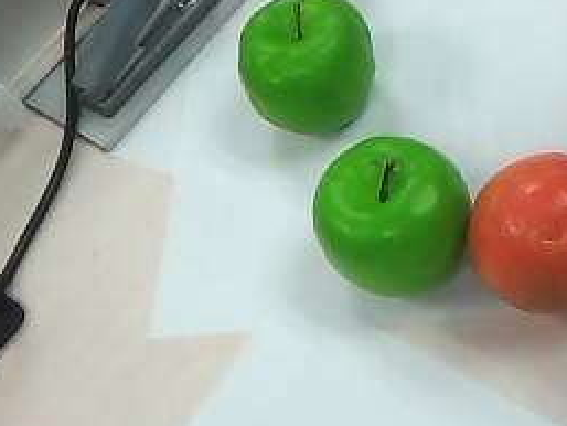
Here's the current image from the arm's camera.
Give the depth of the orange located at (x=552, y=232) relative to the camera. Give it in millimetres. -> 447 millimeters
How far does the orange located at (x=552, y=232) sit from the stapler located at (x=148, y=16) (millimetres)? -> 330 millimeters
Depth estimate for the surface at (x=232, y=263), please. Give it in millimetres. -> 579 millimeters
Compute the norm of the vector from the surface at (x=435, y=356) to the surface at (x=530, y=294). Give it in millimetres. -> 69 millimeters
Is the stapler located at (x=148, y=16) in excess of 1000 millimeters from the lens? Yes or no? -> No
